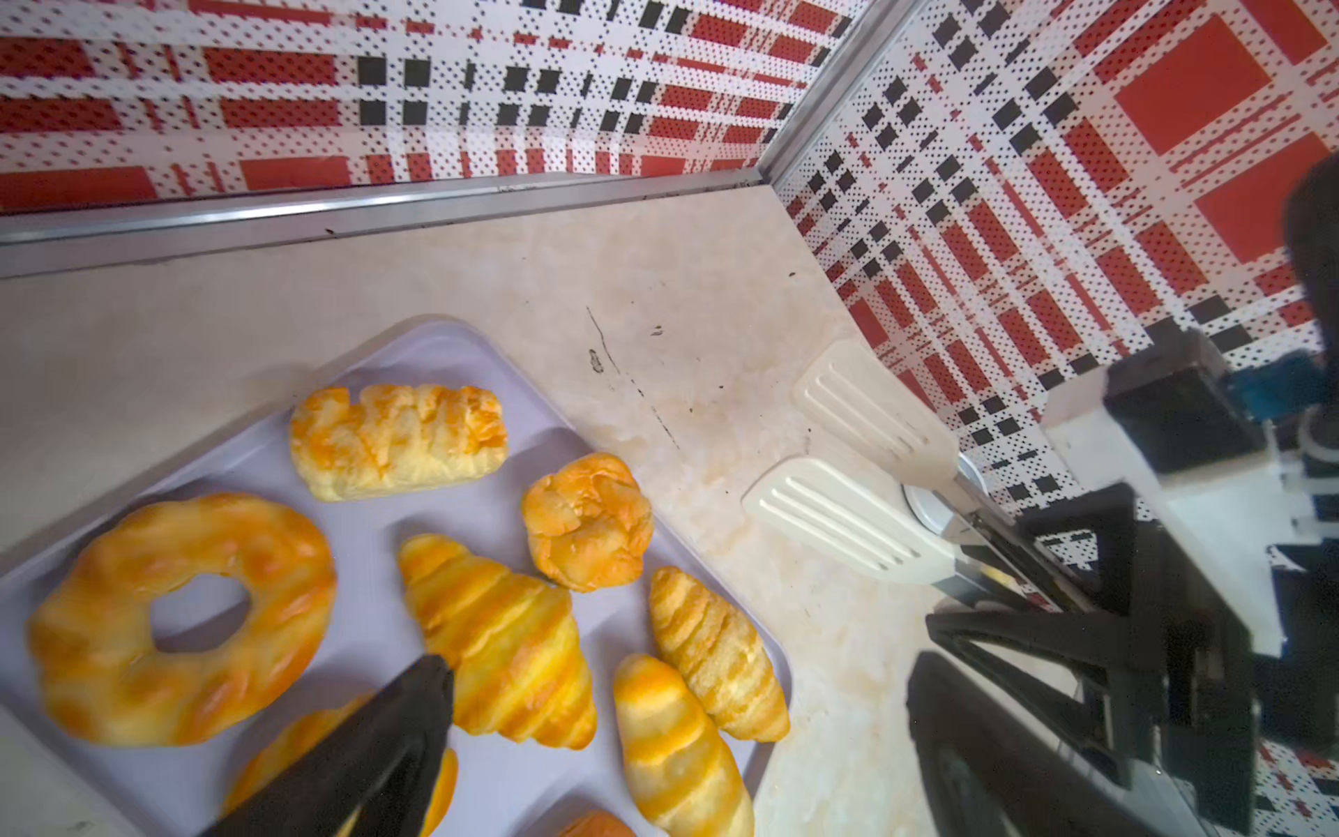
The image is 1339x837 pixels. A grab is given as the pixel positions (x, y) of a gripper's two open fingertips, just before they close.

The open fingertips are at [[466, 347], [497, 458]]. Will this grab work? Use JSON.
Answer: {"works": false, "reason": "finger_hits_object"}

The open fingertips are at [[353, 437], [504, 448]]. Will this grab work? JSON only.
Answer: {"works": false, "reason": "finger_hits_object"}

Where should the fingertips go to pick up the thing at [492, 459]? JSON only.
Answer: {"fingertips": [[419, 381], [434, 507]]}

